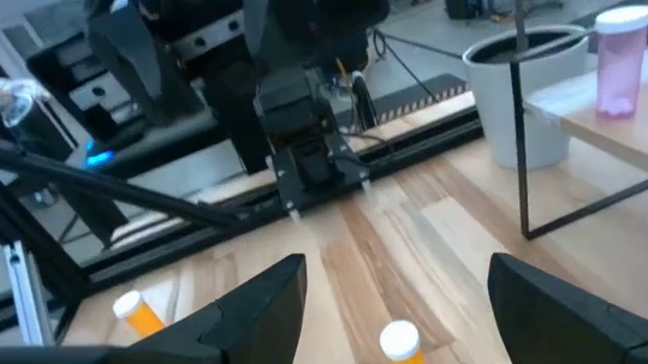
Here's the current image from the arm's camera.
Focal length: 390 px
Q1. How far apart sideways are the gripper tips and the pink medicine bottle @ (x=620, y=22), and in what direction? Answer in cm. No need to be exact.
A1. That's 14 cm to the right.

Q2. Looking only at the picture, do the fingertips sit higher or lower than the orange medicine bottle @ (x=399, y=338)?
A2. The fingertips are higher in the picture.

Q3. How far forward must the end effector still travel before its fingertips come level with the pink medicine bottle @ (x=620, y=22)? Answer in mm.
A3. Roughly 144 mm.

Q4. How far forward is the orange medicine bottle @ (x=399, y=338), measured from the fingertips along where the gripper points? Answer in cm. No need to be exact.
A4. 12 cm ahead.

